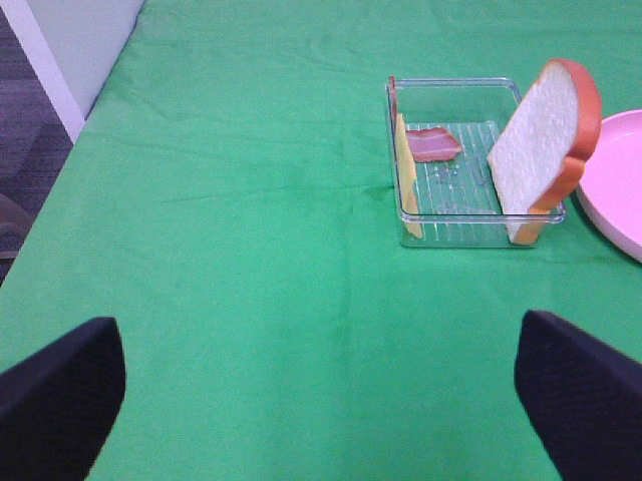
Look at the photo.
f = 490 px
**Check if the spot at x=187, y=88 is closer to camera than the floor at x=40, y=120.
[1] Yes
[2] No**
1

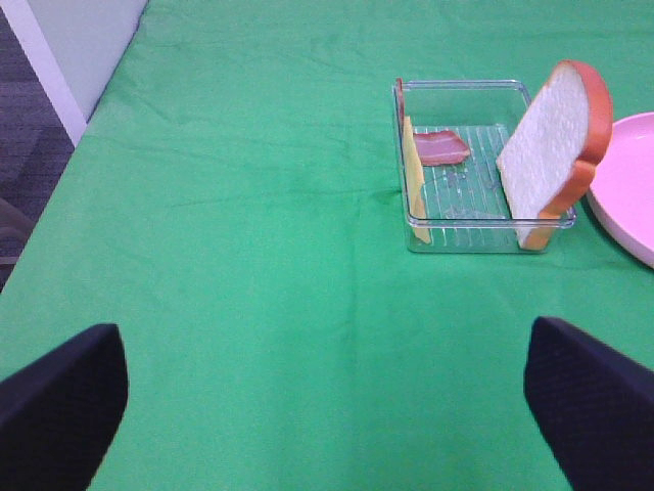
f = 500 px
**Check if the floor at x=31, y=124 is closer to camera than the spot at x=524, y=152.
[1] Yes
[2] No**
2

